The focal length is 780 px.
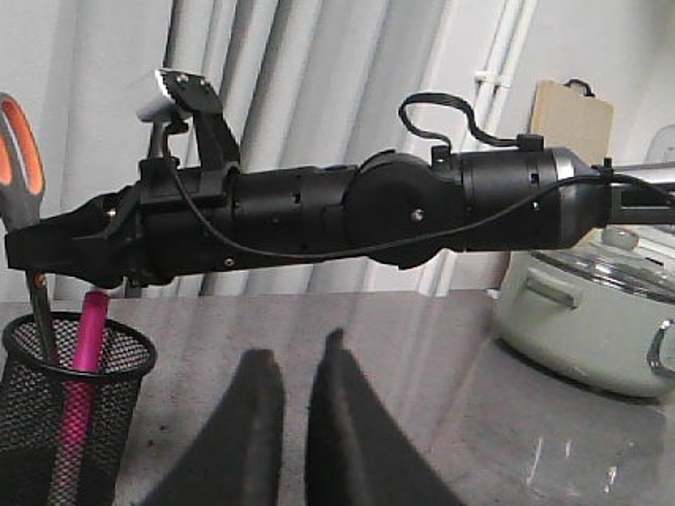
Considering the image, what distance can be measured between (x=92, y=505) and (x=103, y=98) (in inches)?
17.33

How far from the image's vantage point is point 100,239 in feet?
1.37

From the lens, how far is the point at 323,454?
0.10 meters

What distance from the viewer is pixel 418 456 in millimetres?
86

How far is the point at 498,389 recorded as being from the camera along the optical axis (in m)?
0.90

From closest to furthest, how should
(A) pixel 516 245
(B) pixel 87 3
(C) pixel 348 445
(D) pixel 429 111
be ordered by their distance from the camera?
1. (C) pixel 348 445
2. (A) pixel 516 245
3. (B) pixel 87 3
4. (D) pixel 429 111

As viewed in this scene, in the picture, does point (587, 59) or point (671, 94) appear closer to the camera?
point (587, 59)

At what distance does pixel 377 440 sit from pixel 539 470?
2.238 feet

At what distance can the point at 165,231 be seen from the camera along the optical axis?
42.6 centimetres

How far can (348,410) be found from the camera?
0.310 ft

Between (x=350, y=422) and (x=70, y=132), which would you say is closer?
(x=350, y=422)

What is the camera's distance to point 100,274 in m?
0.43

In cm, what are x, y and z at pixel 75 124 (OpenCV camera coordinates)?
(-26.1, -12.8, 75.9)

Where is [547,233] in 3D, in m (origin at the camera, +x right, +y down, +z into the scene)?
(0.108, -0.011, 0.409)

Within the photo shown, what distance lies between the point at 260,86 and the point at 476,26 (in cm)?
39.5

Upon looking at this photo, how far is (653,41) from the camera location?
153.6 cm

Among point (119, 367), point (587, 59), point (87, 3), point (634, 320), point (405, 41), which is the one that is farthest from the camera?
point (587, 59)

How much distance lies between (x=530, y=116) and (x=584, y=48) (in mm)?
173

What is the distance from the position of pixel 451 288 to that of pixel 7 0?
861 mm

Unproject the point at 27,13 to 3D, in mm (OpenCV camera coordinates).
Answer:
(-264, -204, 642)

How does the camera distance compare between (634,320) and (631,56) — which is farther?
(631,56)

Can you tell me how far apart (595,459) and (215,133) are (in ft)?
1.78

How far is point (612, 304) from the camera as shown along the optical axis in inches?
37.56
